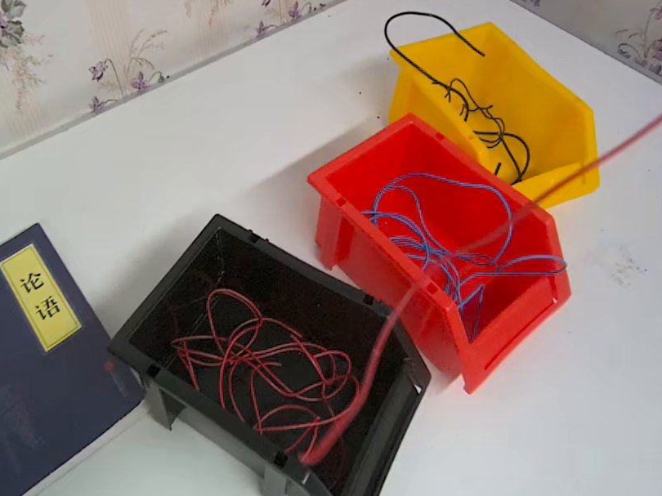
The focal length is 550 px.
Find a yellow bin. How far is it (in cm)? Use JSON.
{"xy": [545, 115], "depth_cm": 51.1}
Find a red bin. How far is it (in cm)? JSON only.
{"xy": [463, 214], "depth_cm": 45.7}
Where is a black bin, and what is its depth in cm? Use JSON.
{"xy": [230, 258], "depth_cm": 41.4}
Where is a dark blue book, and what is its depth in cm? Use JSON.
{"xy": [22, 387], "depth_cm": 39.2}
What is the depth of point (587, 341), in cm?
43.2
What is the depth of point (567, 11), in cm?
76.6
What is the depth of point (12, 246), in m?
0.459
